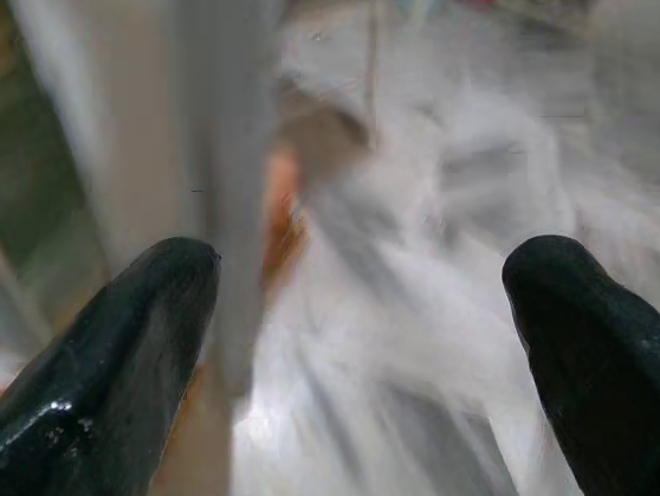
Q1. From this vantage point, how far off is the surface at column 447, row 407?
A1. Around 83.8 centimeters

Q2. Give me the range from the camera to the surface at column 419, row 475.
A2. Around 76.6 centimeters

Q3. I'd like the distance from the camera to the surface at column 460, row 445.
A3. Around 80.5 centimeters

